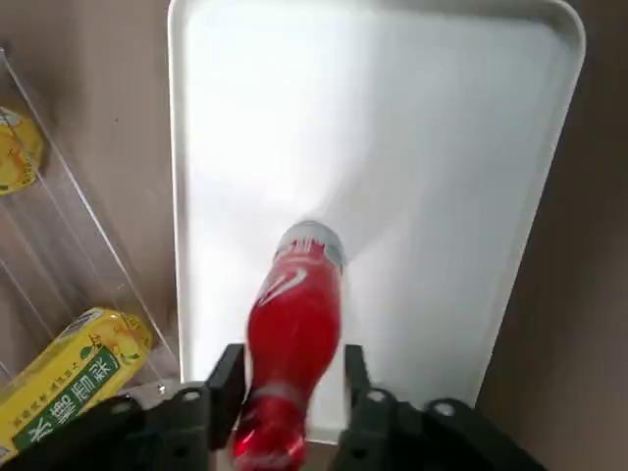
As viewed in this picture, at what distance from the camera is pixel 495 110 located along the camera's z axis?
10.09 inches

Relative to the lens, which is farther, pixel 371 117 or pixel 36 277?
pixel 36 277

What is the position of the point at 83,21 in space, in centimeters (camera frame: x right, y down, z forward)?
(-16.1, -15.3, 26.2)

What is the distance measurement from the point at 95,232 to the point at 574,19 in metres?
0.380

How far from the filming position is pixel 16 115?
280 mm

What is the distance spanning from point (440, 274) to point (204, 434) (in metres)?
0.247

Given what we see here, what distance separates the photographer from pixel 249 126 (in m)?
0.276

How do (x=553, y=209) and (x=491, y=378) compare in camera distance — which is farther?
(x=491, y=378)

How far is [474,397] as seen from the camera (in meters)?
0.341

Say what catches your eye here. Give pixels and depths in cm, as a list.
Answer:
- white tray (442, 147): 26.8 cm
- red cola bottle (295, 314): 17.2 cm

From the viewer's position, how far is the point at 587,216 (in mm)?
275

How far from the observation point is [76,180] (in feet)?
1.002

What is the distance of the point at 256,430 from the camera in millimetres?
124

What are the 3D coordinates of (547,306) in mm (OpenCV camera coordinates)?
(186, 53, 303)

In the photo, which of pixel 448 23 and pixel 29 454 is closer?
pixel 29 454

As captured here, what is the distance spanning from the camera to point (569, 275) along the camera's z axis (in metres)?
0.292

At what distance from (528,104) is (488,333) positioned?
0.591ft

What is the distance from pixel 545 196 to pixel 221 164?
239mm
